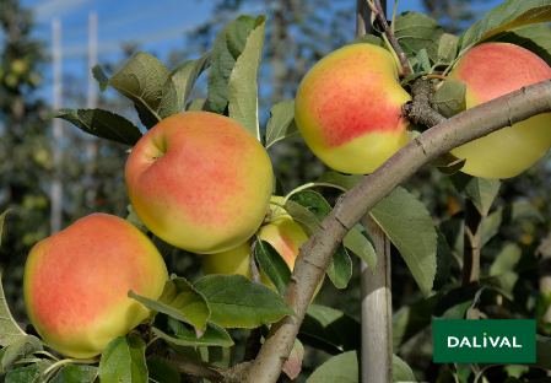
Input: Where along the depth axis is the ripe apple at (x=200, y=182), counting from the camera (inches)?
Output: About 14.6 inches from the camera.
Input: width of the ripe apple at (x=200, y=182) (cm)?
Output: 7.5 centimetres wide.
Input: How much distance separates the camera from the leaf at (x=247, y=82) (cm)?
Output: 42.2 centimetres, roughly.
